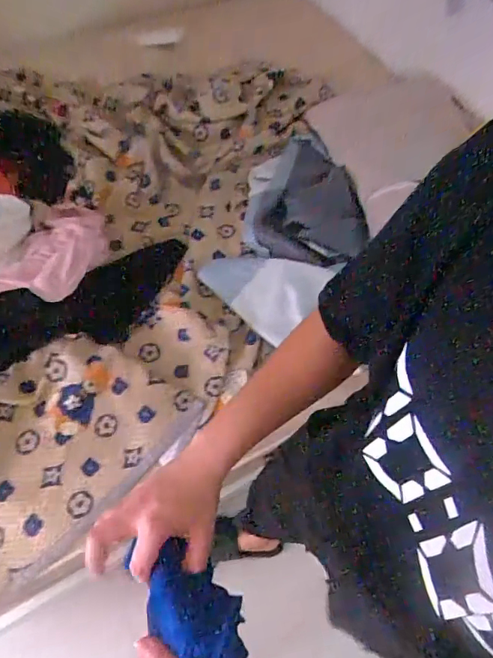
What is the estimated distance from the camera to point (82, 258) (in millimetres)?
1101

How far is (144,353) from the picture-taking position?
45.39 inches

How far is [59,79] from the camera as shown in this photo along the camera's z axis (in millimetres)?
1559

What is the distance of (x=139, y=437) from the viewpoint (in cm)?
107.2

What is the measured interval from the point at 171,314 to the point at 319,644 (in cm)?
101.1

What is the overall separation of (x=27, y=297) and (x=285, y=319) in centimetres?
64.5

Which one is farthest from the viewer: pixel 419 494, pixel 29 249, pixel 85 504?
pixel 29 249

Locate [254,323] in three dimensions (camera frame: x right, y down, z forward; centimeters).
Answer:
(2.1, -1.5, 119.7)

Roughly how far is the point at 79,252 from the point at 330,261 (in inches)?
25.79

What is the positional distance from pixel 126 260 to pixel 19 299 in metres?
0.288

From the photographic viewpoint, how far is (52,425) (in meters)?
1.065

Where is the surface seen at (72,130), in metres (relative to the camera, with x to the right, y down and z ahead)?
(-0.580, -0.659, 1.513)

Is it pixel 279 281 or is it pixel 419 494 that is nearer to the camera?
pixel 419 494

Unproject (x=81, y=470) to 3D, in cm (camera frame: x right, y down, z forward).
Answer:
(-37.3, 31.9, 102.6)

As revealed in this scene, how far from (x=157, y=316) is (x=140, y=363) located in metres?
0.131

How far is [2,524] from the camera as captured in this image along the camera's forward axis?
971 millimetres

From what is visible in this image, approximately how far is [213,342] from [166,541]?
748mm

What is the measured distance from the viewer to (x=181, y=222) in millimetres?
1363

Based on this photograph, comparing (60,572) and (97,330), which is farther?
(97,330)

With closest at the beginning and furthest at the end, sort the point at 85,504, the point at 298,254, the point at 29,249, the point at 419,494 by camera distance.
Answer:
the point at 419,494 → the point at 85,504 → the point at 29,249 → the point at 298,254

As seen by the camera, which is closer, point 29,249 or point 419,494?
point 419,494

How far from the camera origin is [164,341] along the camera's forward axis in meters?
1.166

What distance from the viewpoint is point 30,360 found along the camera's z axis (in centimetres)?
114.4
